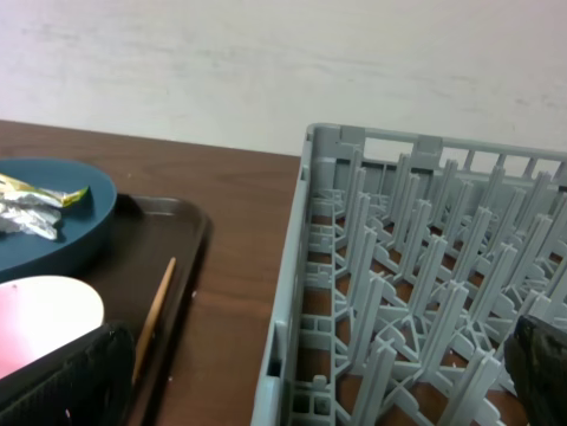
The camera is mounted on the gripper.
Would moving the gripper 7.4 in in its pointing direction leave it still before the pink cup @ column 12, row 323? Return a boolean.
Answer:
false
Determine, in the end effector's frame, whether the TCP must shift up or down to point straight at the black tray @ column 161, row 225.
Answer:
Shift down.
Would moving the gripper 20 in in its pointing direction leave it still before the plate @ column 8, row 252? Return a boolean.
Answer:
false
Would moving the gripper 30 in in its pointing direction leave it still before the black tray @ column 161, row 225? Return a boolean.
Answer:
false
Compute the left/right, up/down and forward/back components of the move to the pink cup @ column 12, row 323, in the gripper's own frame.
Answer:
Go 6.6 in to the left, 2.8 in down and 3.6 in forward.
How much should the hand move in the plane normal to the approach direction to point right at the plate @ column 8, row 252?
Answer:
To center the plate @ column 8, row 252 on the tool axis, the gripper moves 11.1 in to the left and 4.2 in down.
